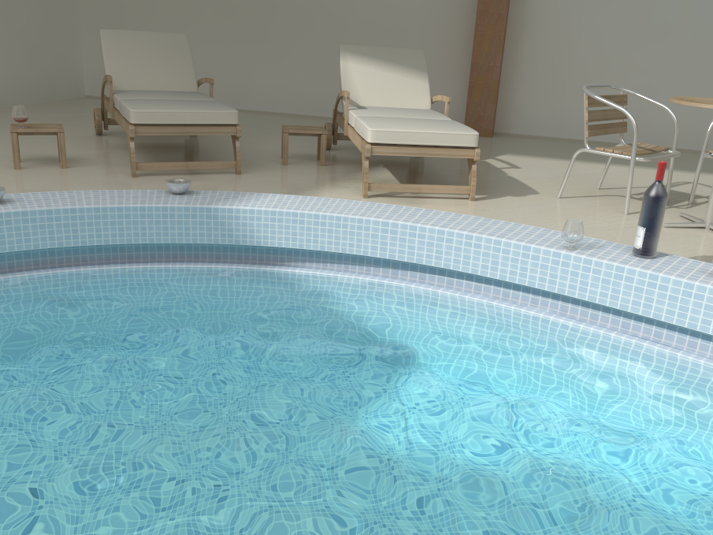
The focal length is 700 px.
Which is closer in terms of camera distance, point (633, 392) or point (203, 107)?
point (633, 392)

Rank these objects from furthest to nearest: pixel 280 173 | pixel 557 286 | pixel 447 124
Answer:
pixel 280 173 → pixel 447 124 → pixel 557 286

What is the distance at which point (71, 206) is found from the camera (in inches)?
136

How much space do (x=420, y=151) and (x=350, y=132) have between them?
77cm

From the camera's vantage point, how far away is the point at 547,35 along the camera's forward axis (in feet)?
23.5

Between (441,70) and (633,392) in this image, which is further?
(441,70)

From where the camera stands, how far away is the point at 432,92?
25.0 feet

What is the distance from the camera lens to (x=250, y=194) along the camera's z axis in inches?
154

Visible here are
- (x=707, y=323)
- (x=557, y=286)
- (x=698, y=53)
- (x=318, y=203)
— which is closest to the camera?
(x=707, y=323)

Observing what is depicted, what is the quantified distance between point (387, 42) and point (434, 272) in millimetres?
4616

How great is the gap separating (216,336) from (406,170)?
9.08 ft

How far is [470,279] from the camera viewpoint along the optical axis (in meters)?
3.59

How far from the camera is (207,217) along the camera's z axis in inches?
143

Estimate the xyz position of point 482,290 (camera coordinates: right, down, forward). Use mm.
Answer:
(646, 117, 3581)

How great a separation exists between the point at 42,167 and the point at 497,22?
4.55 m

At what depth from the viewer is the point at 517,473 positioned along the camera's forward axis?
2117mm

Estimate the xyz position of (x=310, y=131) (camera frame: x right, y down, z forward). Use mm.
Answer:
(-343, -999, 5170)

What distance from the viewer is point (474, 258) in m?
3.45

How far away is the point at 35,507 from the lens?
6.05 feet

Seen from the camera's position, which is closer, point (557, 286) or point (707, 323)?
point (707, 323)

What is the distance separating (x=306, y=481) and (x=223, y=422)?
0.42 metres

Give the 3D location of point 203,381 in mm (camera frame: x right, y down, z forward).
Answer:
(-558, 418, 2545)

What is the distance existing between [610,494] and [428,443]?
1.83ft
